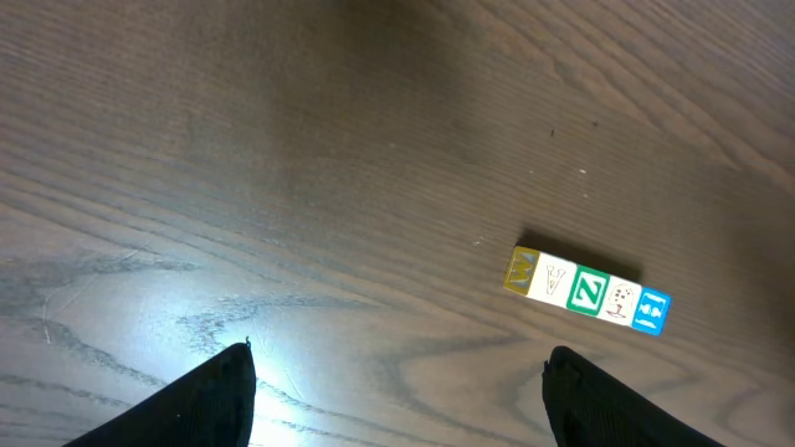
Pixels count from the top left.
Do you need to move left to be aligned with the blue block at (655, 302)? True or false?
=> False.
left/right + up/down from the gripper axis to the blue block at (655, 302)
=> Right by 18.0 cm / down by 10.1 cm.
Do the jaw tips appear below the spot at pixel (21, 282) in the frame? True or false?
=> True.
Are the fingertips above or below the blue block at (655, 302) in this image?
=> Below.
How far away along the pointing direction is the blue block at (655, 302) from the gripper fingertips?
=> Approx. 15.9 cm.
